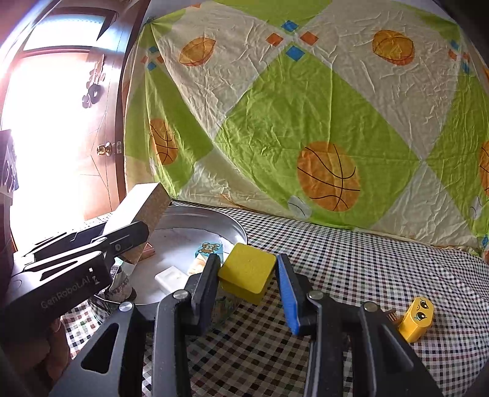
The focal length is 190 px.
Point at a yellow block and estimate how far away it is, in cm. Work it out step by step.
Location: (245, 273)
Endpoints: (236, 296), (255, 247)
Span in pixels = √((255 − 236)² + (296 − 247)²) = 53 px
Real span ≈ 3.2 cm
Distance from the camera = focal length × real span ÷ span in pixels = 190 × 3.2 ÷ 53 = 11.5 cm
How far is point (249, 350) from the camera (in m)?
0.150
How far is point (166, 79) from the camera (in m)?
0.488
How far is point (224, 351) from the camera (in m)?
0.147
